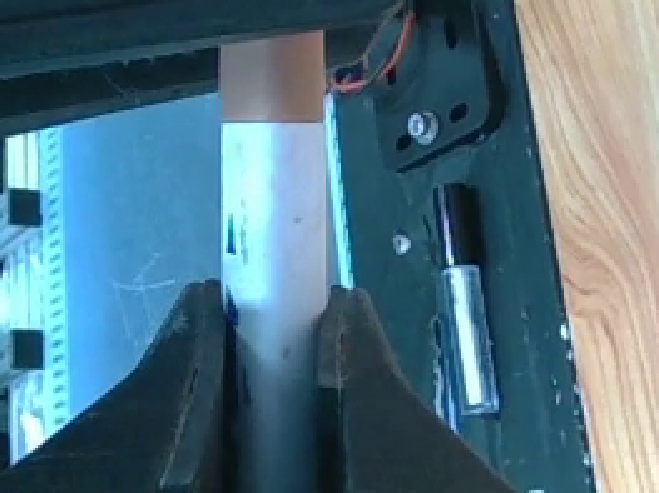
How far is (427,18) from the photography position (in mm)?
453

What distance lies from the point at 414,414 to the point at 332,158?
0.42 meters

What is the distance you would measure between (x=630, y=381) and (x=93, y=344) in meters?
0.45

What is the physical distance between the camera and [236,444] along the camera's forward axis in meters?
0.09

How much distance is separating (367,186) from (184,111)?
19.7 centimetres

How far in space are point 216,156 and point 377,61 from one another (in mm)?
160

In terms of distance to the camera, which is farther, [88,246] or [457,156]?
[88,246]

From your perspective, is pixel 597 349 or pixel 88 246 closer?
pixel 597 349

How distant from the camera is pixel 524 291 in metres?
0.41

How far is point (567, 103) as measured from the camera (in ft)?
1.29

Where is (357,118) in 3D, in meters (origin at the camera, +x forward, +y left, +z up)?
(0.496, -0.013, 0.060)

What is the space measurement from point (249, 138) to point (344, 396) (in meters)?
0.05

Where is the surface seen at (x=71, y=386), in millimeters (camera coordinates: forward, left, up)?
(756, 179, -96)

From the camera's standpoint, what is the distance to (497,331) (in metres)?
0.42

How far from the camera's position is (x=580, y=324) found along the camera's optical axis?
384 millimetres

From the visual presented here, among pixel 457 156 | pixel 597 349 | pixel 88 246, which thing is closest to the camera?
pixel 597 349

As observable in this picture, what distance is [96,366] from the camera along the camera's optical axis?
722mm

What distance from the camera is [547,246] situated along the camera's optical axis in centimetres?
39.8

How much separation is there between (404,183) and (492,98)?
63 millimetres

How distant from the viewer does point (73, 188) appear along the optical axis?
778mm

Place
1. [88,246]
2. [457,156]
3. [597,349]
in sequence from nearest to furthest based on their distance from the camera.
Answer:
[597,349] < [457,156] < [88,246]

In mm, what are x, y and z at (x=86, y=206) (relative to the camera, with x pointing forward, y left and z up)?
(758, 171, 29)
